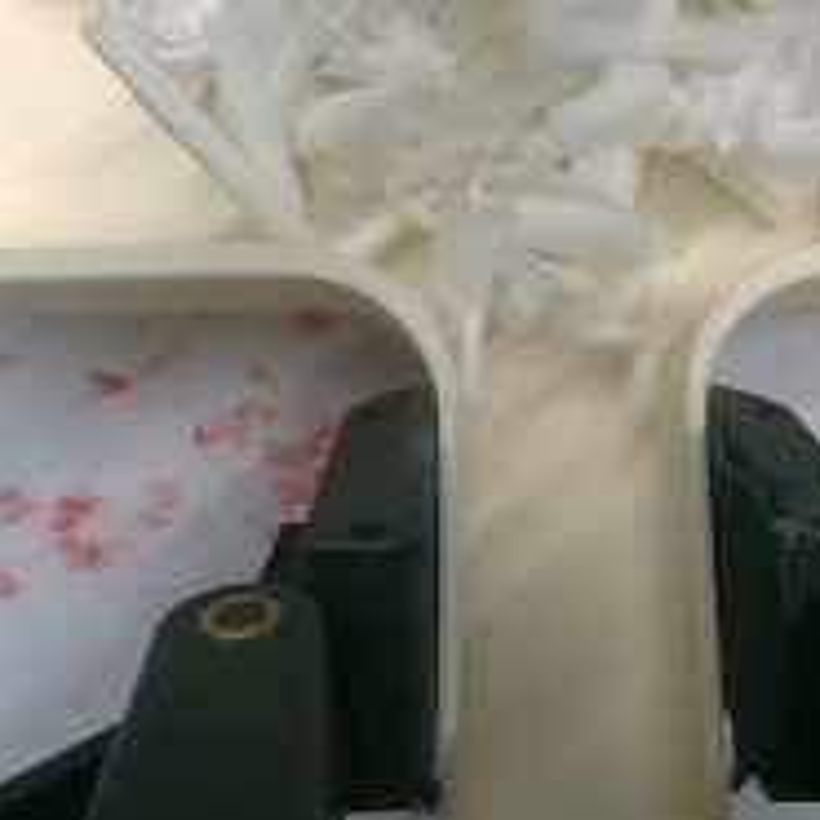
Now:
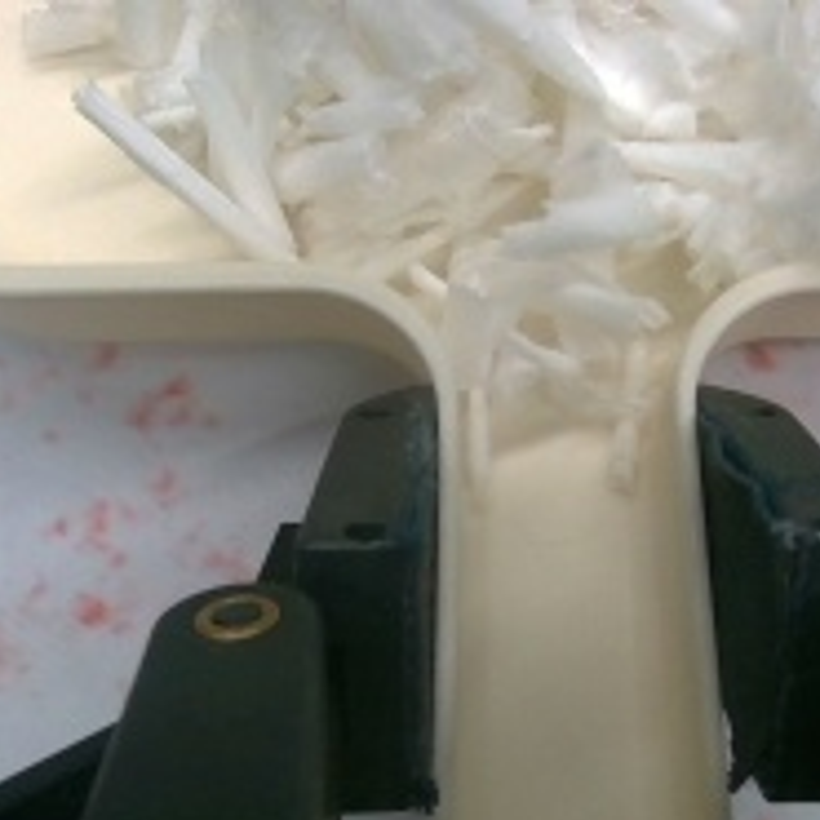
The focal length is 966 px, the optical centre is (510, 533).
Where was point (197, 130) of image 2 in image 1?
moved
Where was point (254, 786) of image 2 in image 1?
on the gripper
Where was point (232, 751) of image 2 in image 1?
on the gripper
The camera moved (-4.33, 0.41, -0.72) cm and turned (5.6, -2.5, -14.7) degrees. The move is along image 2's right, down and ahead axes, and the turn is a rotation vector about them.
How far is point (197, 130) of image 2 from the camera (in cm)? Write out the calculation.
Same point in image 1: it moved, so can't triangulate
Estimated depth ~ 9.7 cm
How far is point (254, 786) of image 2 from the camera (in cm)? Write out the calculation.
Same point in image 1: it moves with the camera, so can't triangulate
Estimated depth ~ 5.6 cm
